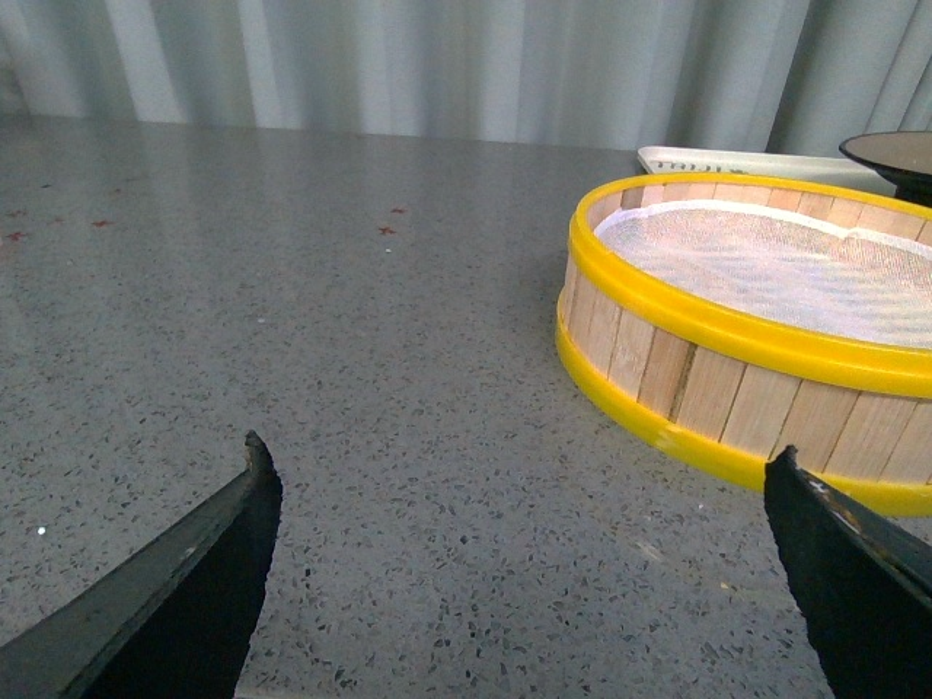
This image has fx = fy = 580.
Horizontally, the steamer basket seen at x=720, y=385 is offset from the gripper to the right.
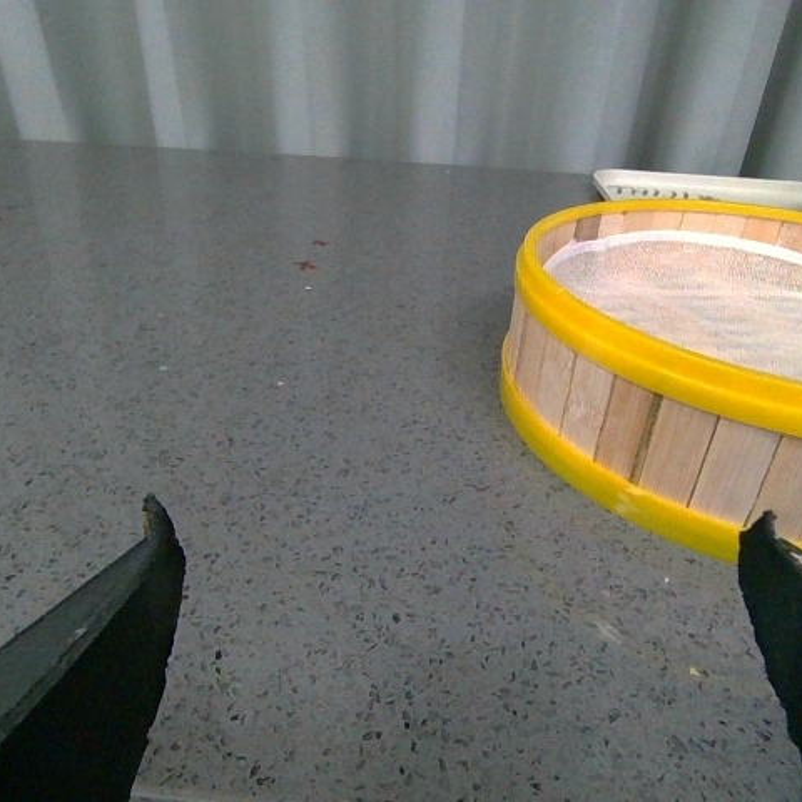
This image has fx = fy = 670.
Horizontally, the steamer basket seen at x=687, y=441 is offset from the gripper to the right.
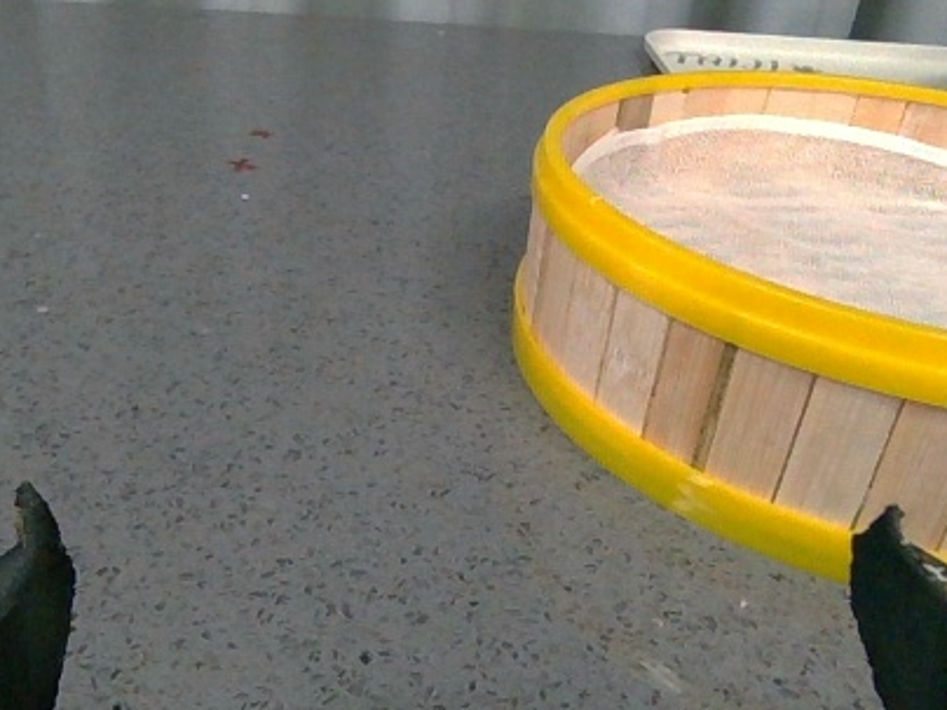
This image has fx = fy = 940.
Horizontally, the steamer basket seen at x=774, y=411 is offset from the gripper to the right.
